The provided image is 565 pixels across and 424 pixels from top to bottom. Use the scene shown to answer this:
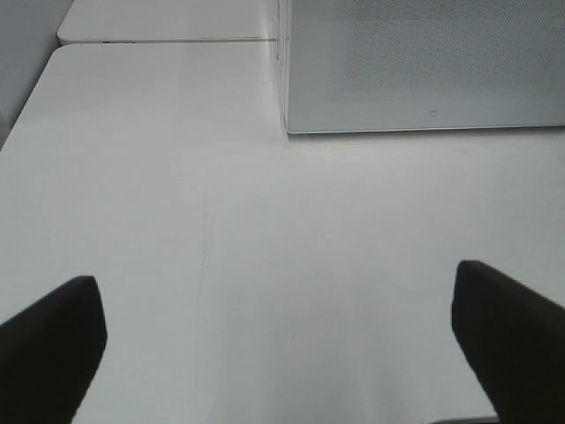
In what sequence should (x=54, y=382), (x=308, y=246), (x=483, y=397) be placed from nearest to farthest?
1. (x=54, y=382)
2. (x=483, y=397)
3. (x=308, y=246)

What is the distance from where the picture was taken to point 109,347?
37.3 centimetres

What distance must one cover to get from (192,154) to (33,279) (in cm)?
21.4

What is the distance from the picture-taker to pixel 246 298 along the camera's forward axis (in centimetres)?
40.5

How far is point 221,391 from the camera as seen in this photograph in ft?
1.148

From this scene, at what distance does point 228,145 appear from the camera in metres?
0.542

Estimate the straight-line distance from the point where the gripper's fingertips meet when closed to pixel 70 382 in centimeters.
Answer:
5.4

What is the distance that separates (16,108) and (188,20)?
1.028 feet

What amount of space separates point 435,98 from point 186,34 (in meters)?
0.421

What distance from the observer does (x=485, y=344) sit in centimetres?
10.6

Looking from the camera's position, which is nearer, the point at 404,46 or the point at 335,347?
the point at 335,347

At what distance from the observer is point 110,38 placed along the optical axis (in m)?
0.705

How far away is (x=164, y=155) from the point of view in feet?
1.737

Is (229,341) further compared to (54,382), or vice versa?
(229,341)

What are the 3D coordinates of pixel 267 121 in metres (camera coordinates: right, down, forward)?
(-0.017, -0.094, 0.574)

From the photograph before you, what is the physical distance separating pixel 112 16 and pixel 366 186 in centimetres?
54.9

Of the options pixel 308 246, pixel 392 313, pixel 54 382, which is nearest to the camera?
pixel 54 382

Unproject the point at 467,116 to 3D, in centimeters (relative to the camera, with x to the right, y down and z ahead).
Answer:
(22.6, -9.3, 53.1)

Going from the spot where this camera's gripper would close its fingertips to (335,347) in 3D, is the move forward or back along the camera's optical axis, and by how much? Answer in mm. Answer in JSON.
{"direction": "forward", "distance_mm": 253}

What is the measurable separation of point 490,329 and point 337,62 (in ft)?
1.297

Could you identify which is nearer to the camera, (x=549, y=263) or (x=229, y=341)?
(x=229, y=341)

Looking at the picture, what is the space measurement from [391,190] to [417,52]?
14.9 centimetres

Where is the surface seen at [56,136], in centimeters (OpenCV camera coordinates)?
(-28.0, -7.0, 54.9)

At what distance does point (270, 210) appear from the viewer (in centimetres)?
47.4

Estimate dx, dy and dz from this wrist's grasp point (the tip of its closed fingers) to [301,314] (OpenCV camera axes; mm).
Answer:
(19, 78, 273)

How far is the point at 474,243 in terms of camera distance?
17.58 inches

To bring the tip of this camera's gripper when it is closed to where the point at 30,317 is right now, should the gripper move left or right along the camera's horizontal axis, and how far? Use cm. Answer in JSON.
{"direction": "left", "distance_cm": 5.3}
